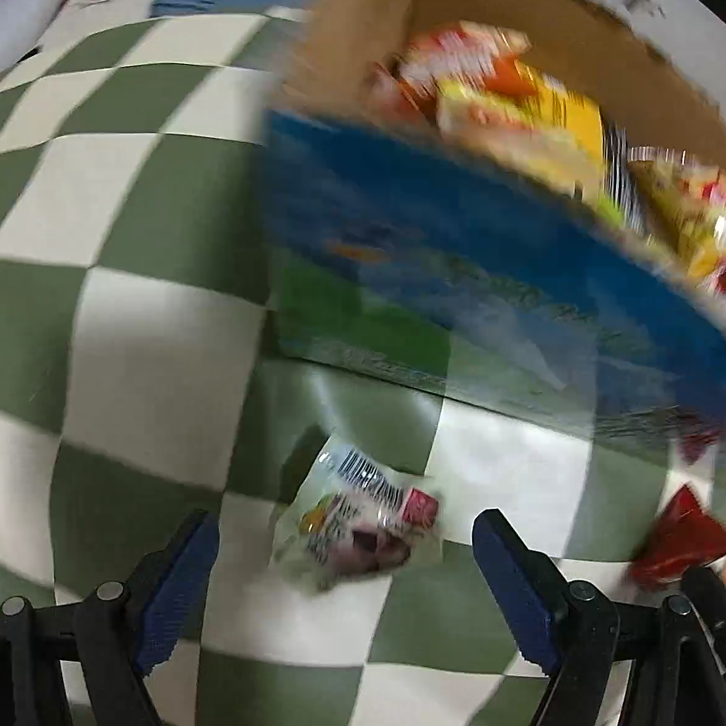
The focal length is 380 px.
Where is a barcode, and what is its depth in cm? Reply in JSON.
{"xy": [370, 479], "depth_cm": 13.4}
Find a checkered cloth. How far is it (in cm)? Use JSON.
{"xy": [35, 299], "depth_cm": 11.7}
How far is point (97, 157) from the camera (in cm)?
12.2
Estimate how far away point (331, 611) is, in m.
0.14
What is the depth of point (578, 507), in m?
0.15
